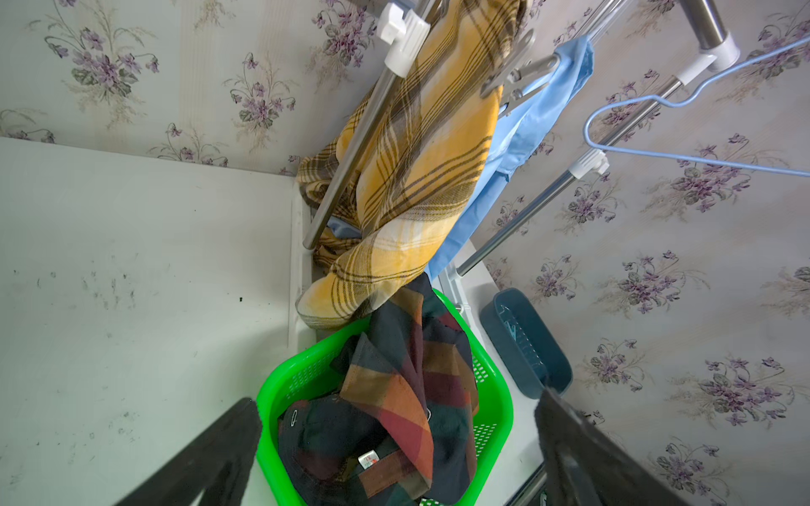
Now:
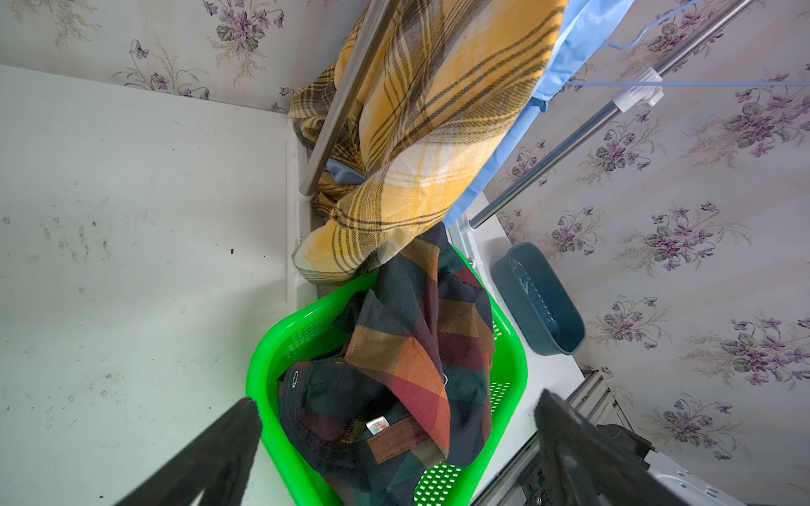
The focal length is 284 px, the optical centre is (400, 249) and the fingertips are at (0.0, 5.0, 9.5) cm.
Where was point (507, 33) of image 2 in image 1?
[458, 146]
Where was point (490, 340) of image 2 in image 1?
[470, 378]
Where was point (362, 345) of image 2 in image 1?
[355, 382]
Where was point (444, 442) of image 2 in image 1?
[427, 472]
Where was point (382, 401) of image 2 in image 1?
[372, 438]
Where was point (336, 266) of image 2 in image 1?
[333, 312]
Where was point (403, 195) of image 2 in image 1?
[387, 256]
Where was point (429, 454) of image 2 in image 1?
[415, 485]
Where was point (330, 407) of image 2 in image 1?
[326, 445]
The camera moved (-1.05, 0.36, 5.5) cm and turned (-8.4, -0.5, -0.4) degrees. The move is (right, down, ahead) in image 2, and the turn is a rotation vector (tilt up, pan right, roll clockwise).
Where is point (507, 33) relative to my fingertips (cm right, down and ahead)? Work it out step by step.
In image 1: (458, 146)
Lens distortion: small
With the camera's turn undone = (458, 146) rotated by (8.4, 0.5, 0.4) degrees = (466, 96)
Shift in y = 96 − 33 = 63 px
Pixels from centre = 96 − 249 = -153 px
Depth = (focal length × move down − pixels from centre × move ahead) / shift = (284 × 0.36 − (-153) × 5.5) / 63 = (102.24 − (-841.5)) / 63 = 943.74 / 63 = 15.0 cm
Right of the camera ≈ 5.7 cm
Down from the camera ≈ -10.7 cm
Offset = (right, down, depth) − fingertips = (5.7, -10.7, 15.0) − (0.0, 5.0, 9.5) = (5.7, -15.7, 5.5) cm
Between the fingers? no
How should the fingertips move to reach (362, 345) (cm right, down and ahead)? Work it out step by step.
In image 1: (355, 382)
Lens distortion: small, but non-square pixels can throw off triangulation
Depth by eye ≈ 26.0 cm
Right of the camera ≈ -3.5 cm
Down from the camera ≈ 8.2 cm
Offset = (right, down, depth) − fingertips = (-3.5, 8.2, 26.0) − (0.0, 5.0, 9.5) = (-3.5, 3.2, 16.5) cm
Between the fingers? no
